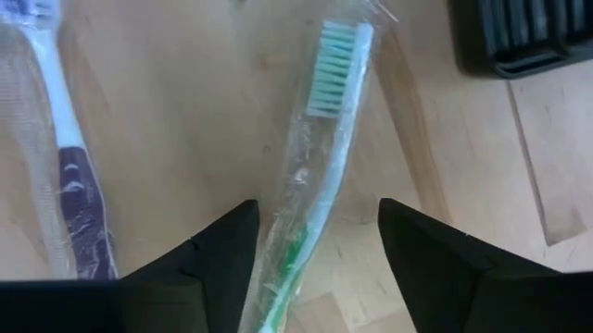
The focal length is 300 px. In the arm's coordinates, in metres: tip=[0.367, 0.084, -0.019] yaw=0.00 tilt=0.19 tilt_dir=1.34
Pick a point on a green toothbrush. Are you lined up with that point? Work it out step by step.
Green toothbrush: at (334, 170)
Going straight down, the gripper lands at: (324, 214)
Offset right in the picture: about 0.002 m
Offset up in the picture: about 0.017 m
Picture right, in the arm's axes = (cos(yaw), sin(yaw)) = (cos(0.00), sin(0.00)) = (1.000, 0.000)
Picture up, in the arm's axes = (-sin(yaw), cos(yaw)) = (0.000, 1.000)
Move = offset right * picture right + offset up * picture up = 0.002 * (1.000, 0.000) + 0.017 * (0.000, 1.000) = (0.002, 0.017) m
New position = tip + move = (0.367, 0.084) + (0.002, 0.017) = (0.369, 0.101) m
Length of the move = sqrt(0.002^2 + 0.017^2) = 0.017 m
Lined up (within 0.02 m)? 0.017 < 0.02, so yes
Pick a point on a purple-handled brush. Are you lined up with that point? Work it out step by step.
Purple-handled brush: at (75, 185)
Going straight down, the gripper lands at: (324, 214)
Offset right in the picture: about -0.085 m
Offset up in the picture: about 0.012 m
Picture right, in the arm's axes = (cos(yaw), sin(yaw)) = (cos(0.00), sin(0.00)) = (1.000, 0.000)
Picture up, in the arm's axes = (-sin(yaw), cos(yaw)) = (0.000, 1.000)
Move = offset right * picture right + offset up * picture up = -0.085 * (1.000, 0.000) + 0.012 * (0.000, 1.000) = (-0.085, 0.012) m
New position = tip + move = (0.367, 0.084) + (-0.085, 0.012) = (0.282, 0.096) m
Length of the move = sqrt((-0.085)^2 + 0.012^2) = 0.086 m
Lined up (within 0.02 m)? 0.086 >= 0.02, so no
